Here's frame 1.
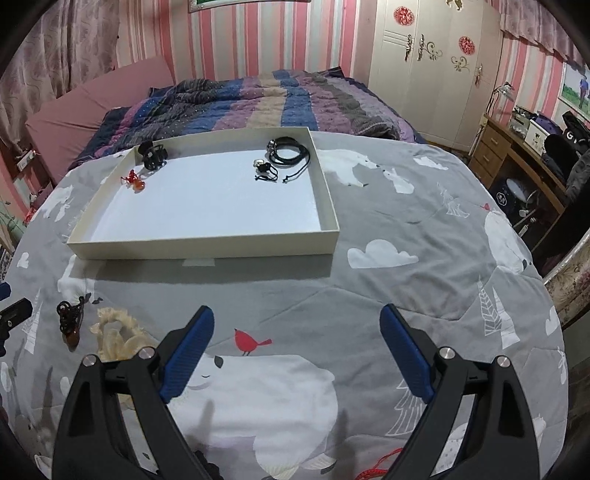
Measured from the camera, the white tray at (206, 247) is 0.201 metres away.
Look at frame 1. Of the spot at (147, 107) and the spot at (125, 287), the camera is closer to the spot at (125, 287).
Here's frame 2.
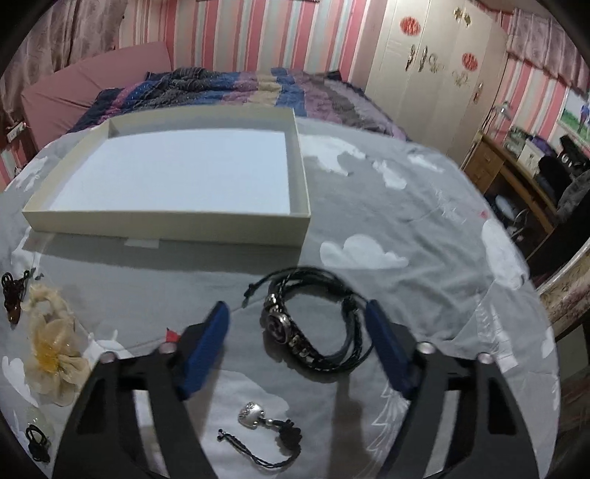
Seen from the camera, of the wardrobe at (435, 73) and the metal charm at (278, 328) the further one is the wardrobe.
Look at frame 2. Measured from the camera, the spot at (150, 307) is 0.127 metres away.
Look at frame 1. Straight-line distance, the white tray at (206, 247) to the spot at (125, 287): 0.106 metres.
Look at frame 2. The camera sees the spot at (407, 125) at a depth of 1.962 metres.
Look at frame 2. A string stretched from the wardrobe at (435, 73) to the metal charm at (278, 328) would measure 2.584 metres.
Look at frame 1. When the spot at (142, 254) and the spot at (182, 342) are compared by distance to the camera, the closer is the spot at (182, 342).
